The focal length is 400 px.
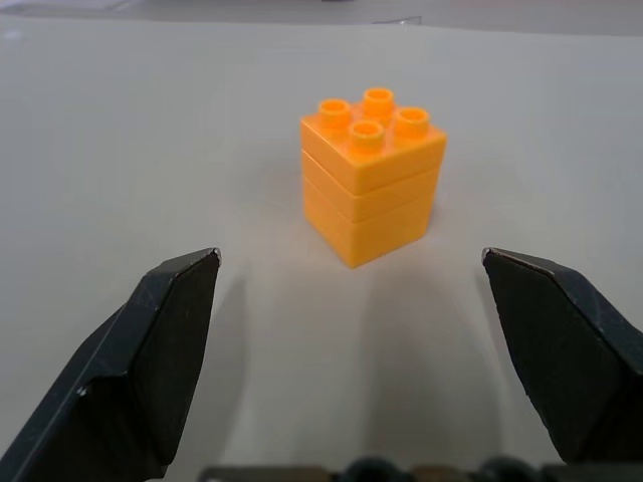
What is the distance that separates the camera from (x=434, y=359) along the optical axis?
10.9 centimetres

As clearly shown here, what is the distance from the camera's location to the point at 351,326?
0.119m

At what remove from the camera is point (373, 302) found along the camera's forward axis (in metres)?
0.125

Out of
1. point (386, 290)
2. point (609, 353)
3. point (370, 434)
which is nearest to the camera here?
point (609, 353)

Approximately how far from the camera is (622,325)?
2.49 inches

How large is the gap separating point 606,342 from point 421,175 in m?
0.073

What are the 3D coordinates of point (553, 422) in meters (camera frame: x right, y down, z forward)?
(0.043, 0.033, 0.073)

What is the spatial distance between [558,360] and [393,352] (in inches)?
1.85

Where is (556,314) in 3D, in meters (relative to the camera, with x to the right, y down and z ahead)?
(0.044, 0.013, 0.073)

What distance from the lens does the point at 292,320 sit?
0.121 meters

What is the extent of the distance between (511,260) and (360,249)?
0.168 feet

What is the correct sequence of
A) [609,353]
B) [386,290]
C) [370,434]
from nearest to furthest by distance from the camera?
[609,353] → [370,434] → [386,290]

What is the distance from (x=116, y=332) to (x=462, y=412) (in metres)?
0.081

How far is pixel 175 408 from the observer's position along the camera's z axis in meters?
0.071

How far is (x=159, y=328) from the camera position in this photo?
2.59 inches

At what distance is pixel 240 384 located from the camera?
10.6 centimetres

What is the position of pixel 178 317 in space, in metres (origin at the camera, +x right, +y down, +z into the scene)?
(-0.026, 0.014, 0.073)

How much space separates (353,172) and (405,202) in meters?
0.024

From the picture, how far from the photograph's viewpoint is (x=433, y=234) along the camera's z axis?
0.484 ft

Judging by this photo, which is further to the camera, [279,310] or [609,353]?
[279,310]

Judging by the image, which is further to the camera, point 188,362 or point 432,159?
point 432,159

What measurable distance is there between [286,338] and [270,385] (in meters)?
0.015

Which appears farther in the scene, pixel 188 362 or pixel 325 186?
pixel 325 186
